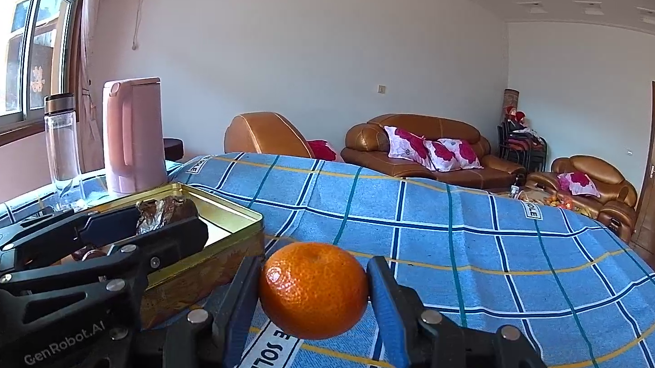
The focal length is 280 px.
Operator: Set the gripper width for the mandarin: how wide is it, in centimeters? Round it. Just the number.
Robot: 4
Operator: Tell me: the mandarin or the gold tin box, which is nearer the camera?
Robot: mandarin
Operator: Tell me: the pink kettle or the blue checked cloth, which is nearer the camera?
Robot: blue checked cloth
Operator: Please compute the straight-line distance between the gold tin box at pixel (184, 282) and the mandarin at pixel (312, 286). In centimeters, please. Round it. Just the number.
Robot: 15
